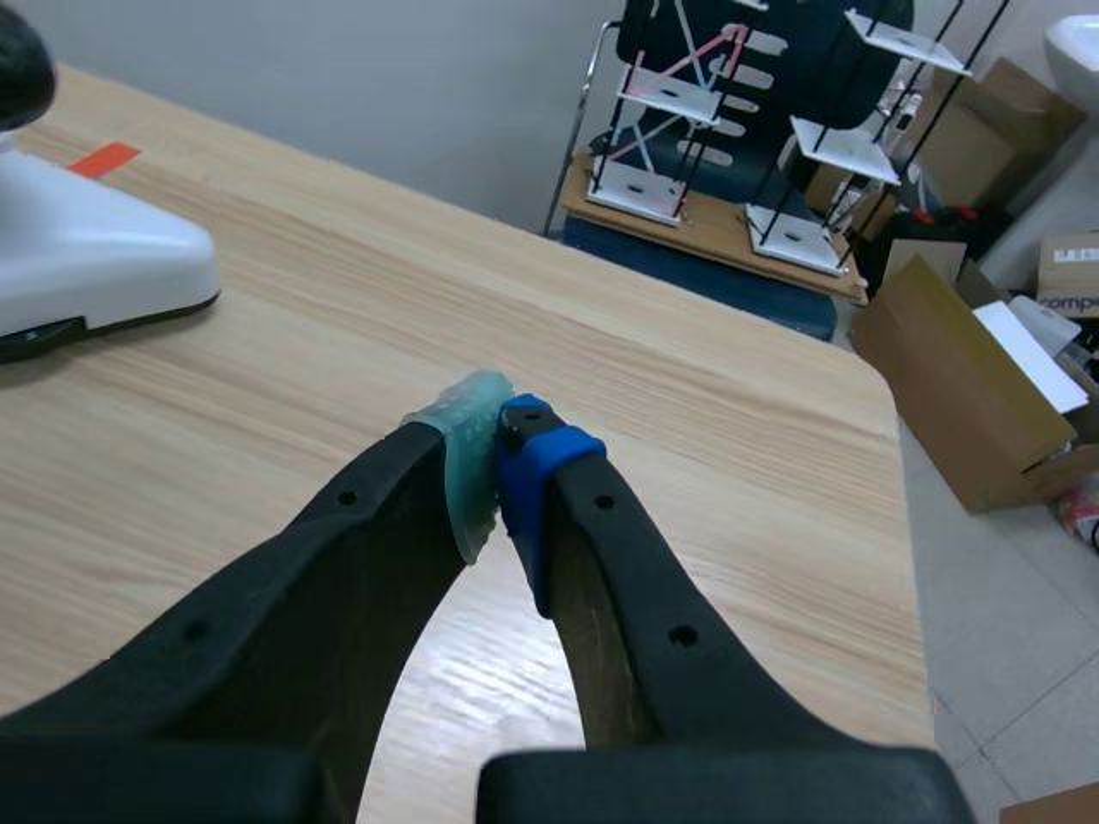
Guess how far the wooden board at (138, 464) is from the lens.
29.4 cm
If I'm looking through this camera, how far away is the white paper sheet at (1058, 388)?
134.7 cm
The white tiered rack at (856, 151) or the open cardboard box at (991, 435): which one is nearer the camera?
the white tiered rack
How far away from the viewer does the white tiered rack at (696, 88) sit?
104.5 cm
